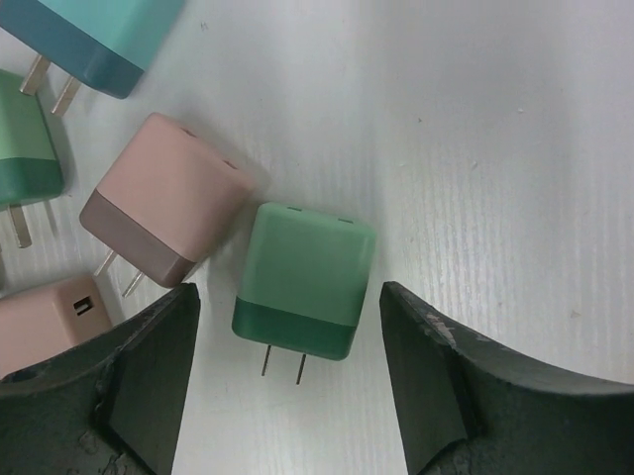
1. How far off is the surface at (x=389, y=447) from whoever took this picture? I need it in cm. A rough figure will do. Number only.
17
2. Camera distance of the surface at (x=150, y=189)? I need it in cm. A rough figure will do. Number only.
13
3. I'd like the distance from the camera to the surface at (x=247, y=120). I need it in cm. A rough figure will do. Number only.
15
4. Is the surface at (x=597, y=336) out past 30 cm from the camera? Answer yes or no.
no
